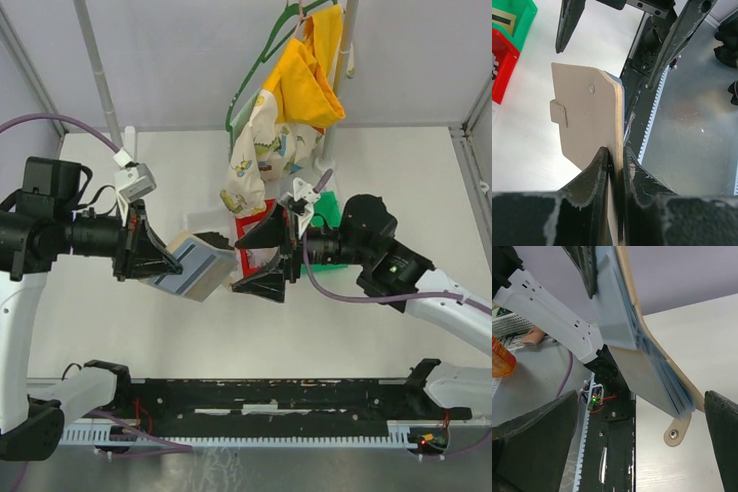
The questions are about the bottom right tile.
Q1. Compute the distance from the fingertips to the holder at (647, 348).
A1. The gap from the gripper tips to the holder at (647, 348) is around 3.1 cm.

